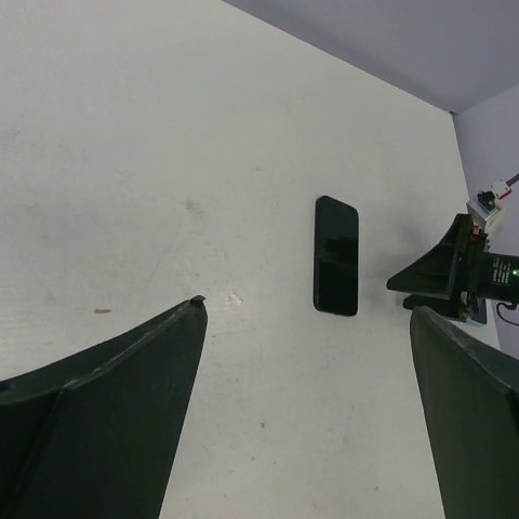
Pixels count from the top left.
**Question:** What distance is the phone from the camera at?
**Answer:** Somewhere near 51.8 cm.

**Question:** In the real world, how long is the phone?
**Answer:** About 14.6 cm.

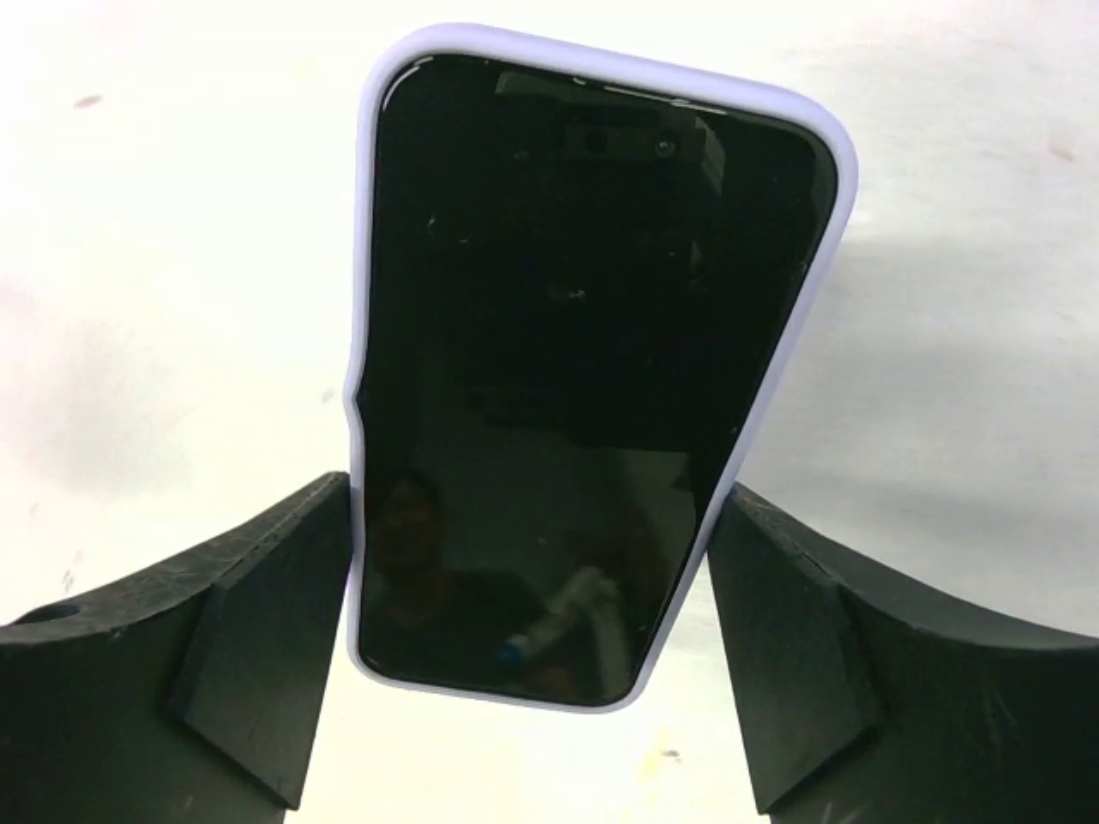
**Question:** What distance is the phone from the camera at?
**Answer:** Somewhere near 10.3 cm.

